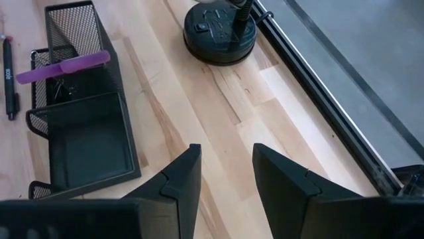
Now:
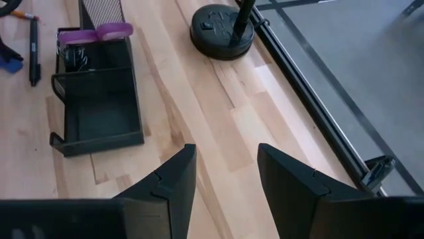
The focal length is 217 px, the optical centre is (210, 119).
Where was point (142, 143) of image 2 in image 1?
[139, 176]
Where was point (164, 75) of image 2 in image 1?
[158, 90]
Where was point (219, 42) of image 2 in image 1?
[217, 47]
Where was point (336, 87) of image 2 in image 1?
[345, 67]
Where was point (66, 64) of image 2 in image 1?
[45, 92]
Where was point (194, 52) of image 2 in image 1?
[190, 59]
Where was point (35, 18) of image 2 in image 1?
[8, 40]
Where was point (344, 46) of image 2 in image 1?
[351, 22]
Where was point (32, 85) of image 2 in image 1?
[11, 119]
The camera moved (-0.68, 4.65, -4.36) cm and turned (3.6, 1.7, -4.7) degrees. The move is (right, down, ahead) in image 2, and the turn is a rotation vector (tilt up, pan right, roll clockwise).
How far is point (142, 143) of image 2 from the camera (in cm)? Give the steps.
Match in image 1: (139, 176)
Lens distortion: small
With the camera's turn undone = (139, 176) rotated by (-3.6, -1.7, 4.7) degrees = (125, 185)
Shift in y = 185 - 143 = 42 px
Pixels from centre = 185 - 119 = 66 px
Depth = (focal length * move down - pixels from centre * move ahead) / shift = (217 * 4.65 - 66 * (-4.36)) / 42 = (1009.05 - (-287.76)) / 42 = 1296.81 / 42 = 30.9 cm
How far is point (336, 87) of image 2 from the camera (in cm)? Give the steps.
Match in image 1: (345, 67)
Lens distortion: small
With the camera's turn undone = (345, 67) rotated by (-3.6, -1.7, 4.7) degrees = (338, 93)
Shift in y = 93 - 87 = 6 px, too small to triangulate
Depth: about 169.0 cm
